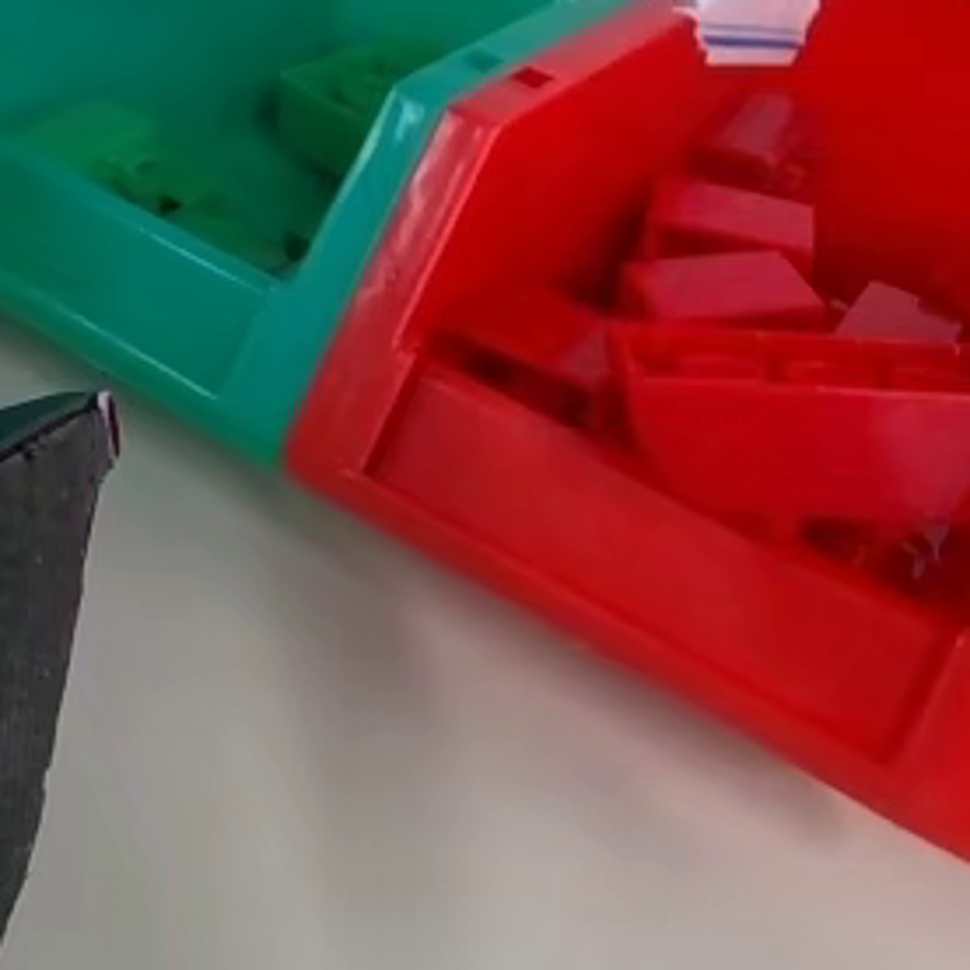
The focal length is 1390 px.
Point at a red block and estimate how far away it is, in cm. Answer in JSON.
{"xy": [698, 285], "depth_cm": 24.5}
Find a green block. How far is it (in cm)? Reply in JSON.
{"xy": [131, 211], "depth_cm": 24.0}
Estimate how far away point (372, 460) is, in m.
0.221
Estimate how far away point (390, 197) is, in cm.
22.5
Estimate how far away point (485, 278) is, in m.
0.239
